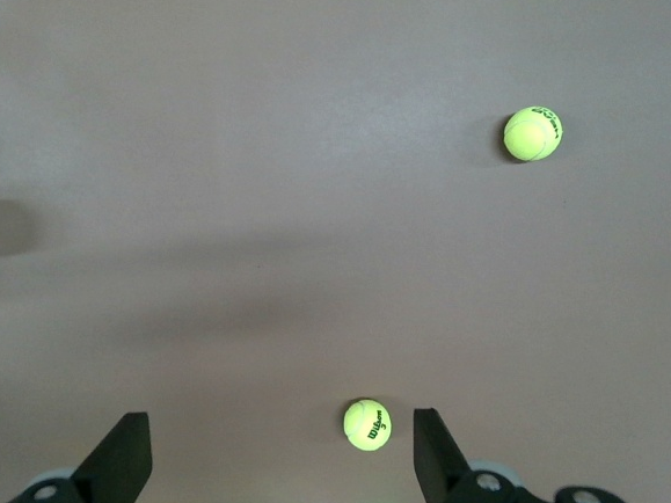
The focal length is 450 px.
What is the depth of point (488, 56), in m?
0.57
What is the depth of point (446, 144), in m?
0.60
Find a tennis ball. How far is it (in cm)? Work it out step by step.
Location: (534, 126)
Edge pixels: (533, 107), (533, 160)
Size in the image = 160 - 107 = 53 px
Actual size ~ 6.4 cm
Distance from the camera = focal length * actual size / size in the image = 450 * 6.4 / 53 = 54.3 cm
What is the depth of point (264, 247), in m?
0.63
